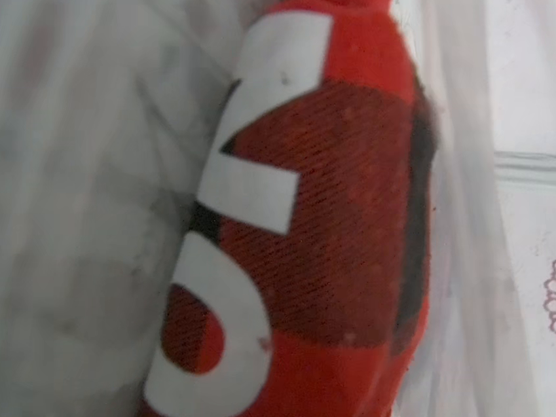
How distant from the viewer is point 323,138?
0.074 m

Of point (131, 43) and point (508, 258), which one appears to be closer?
point (131, 43)

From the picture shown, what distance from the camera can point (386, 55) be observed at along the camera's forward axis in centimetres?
7.7

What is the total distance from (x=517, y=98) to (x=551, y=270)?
0.895 ft

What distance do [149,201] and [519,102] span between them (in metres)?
0.585

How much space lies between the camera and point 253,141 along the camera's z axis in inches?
3.01

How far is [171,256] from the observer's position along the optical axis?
8.6cm

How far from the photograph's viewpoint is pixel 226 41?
9.4cm

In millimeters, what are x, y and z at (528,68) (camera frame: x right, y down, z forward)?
(277, -143, 486)

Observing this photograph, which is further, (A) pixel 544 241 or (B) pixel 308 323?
(A) pixel 544 241

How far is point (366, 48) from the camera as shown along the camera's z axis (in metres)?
0.076

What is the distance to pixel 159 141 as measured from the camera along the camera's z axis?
0.080 m

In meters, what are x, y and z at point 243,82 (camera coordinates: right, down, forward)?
(-0.006, -0.021, 0.080)

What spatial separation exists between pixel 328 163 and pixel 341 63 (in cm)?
1.6

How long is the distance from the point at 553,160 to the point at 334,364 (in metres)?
0.726

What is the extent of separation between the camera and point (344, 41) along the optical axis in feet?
0.250

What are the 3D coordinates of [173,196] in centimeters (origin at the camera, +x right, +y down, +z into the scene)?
(-2.0, -0.2, 8.5)

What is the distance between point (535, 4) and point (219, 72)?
0.415 metres

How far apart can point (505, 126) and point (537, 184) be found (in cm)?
14.5

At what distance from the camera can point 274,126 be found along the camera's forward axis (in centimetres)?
7.6
